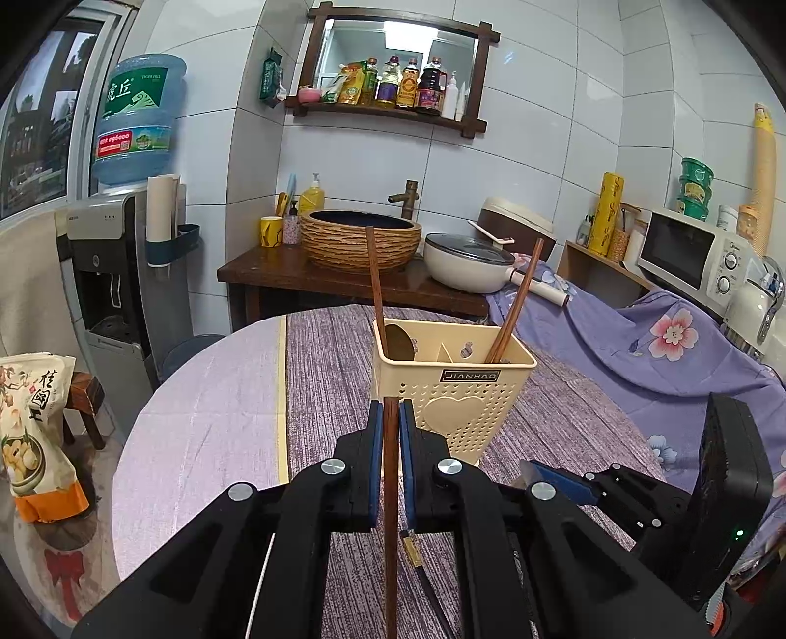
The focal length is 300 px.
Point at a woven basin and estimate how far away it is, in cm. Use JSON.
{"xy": [331, 236], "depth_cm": 76.6}
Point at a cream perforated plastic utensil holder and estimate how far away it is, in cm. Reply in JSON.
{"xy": [462, 398], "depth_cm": 25.1}
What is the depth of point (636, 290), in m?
0.83
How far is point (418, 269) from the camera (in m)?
0.99
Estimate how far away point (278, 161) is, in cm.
100.8
